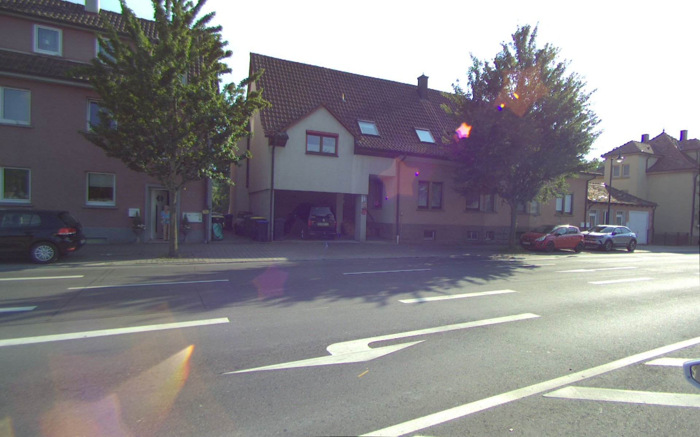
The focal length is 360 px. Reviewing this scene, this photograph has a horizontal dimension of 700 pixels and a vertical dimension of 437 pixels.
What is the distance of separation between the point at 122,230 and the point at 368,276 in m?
11.1

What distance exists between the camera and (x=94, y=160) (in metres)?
14.0

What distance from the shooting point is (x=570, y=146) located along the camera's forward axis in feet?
55.4

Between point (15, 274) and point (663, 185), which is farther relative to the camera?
point (663, 185)

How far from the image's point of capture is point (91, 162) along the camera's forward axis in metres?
13.9

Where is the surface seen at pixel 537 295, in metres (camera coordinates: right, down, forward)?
(3.70, 1.44, 7.18)

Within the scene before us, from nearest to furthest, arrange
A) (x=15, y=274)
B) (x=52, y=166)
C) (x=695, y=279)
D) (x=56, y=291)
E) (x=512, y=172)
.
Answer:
(x=56, y=291)
(x=15, y=274)
(x=695, y=279)
(x=52, y=166)
(x=512, y=172)

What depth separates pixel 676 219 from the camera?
32536 mm

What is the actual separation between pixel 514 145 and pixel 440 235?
6.47 m

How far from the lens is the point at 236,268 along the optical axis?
32.9ft

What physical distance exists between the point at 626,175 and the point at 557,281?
33.8m

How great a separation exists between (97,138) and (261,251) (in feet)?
20.9

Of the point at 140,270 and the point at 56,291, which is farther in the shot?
the point at 140,270

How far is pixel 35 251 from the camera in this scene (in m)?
10.1

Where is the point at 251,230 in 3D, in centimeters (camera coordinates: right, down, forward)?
(-483, 43, 1706)

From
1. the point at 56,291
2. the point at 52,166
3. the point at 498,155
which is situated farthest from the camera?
the point at 498,155

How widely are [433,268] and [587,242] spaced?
649 inches

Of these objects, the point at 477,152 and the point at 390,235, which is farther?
the point at 390,235

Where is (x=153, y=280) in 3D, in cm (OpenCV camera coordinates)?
(-443, 128, 799)

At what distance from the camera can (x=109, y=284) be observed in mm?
7480

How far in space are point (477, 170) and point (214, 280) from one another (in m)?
14.1

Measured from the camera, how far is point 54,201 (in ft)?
44.2

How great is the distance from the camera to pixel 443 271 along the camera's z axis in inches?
404
